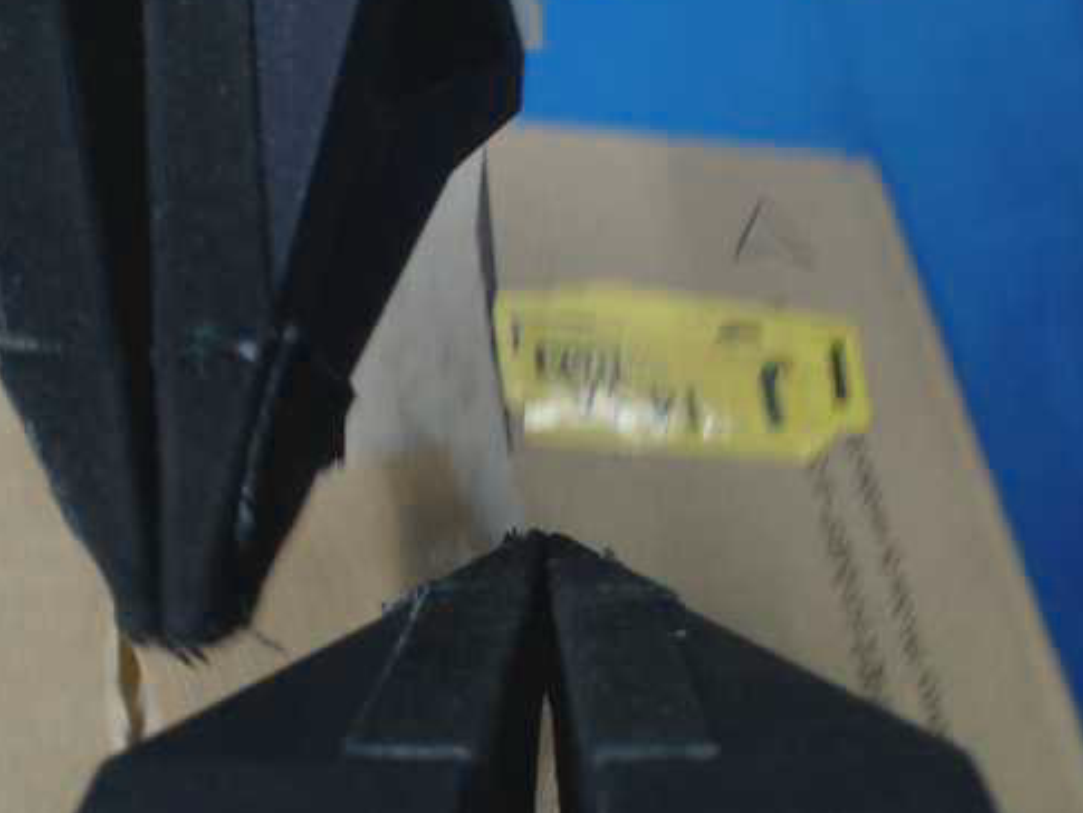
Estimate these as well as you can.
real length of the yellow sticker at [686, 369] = 6 cm
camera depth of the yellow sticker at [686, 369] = 23 cm
